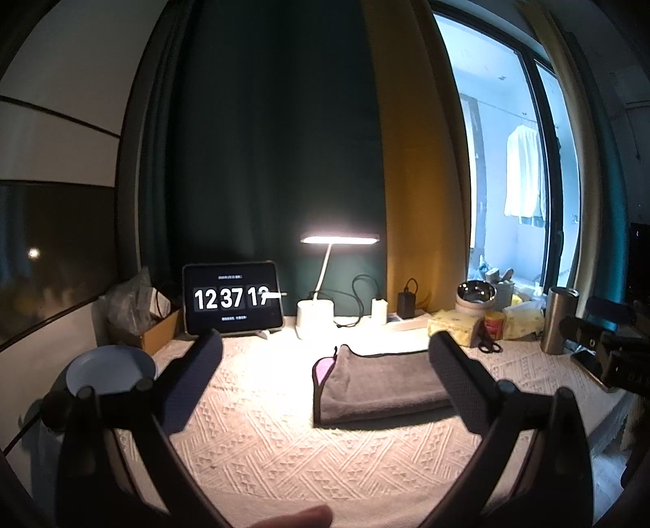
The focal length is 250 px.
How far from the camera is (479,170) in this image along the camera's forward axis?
2034mm

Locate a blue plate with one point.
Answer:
(110, 372)

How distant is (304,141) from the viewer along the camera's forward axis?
0.586 metres

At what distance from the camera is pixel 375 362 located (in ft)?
1.528

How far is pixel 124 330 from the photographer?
1.231 ft

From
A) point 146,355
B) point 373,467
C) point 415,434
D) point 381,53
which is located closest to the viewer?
point 373,467

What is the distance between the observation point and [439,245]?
637mm

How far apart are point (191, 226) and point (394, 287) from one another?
1.968 feet

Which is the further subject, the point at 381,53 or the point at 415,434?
the point at 381,53

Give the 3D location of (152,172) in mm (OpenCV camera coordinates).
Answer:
(-451, -238, 514)

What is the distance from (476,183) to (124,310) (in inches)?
107.39

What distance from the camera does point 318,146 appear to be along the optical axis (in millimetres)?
590

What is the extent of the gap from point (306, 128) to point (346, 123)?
0.345ft

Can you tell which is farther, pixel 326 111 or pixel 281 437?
pixel 326 111

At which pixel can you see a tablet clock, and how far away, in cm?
(232, 299), 58.3 cm

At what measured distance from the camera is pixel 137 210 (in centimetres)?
51.1

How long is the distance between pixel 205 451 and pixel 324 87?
802 millimetres

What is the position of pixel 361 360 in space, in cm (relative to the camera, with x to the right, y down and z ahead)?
(7.8, 19.8, 47.0)

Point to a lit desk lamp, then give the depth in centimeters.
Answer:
(315, 317), 61.2 centimeters

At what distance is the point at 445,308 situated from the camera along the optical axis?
68.7cm

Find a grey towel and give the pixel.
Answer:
(378, 386)
